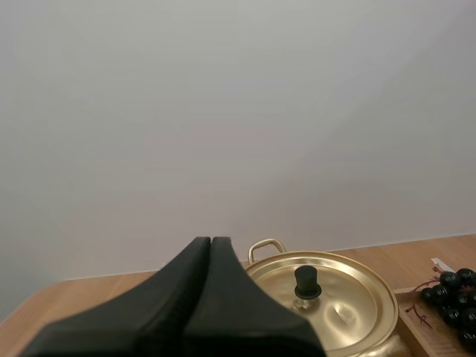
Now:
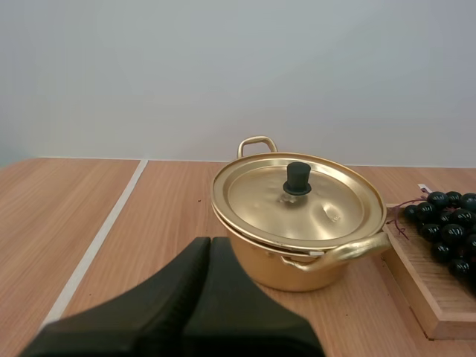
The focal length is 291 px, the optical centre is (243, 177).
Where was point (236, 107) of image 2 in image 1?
[242, 210]
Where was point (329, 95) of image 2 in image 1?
[325, 187]
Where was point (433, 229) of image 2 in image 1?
[454, 314]
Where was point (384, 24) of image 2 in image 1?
[359, 123]
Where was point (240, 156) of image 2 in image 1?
[251, 262]
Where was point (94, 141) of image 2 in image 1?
[115, 258]
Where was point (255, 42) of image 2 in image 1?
[251, 154]
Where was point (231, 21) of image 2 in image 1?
[228, 141]
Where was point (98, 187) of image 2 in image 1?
hidden
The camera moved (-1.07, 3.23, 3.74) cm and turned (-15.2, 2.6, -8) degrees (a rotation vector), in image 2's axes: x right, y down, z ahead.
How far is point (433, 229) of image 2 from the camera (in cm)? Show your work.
Match in image 1: (454, 314)
Lens distortion: small
Corrected for the turn = (454, 314) rotated by (15.2, -2.6, 8) degrees = (403, 249)
Disparity in x = 403 - 433 = -30 px
Pixels from centre = 403 - 243 = 160 px
Depth = (focal length * move right - pixels from centre * move ahead) / disparity = (291 * (-1.07) - 160 * 3.74) / (-30) = (-311.37 - 598.4) / (-30) = -909.77 / (-30) = 30.3 cm
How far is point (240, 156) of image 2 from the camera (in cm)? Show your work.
Match in image 1: (251, 262)
Lens distortion: small
Corrected for the turn = (251, 262) rotated by (15.2, -2.6, 8) degrees = (232, 182)
Disparity in y = 182 - 156 = 26 px
Pixels from centre = 182 - 177 = 5 px
Depth = (focal length * move down - pixels from centre * move ahead) / disparity = (291 * 3.23 - 5 * 3.74) / 26 = (939.93 - 18.7) / 26 = 921.23 / 26 = 35.4 cm
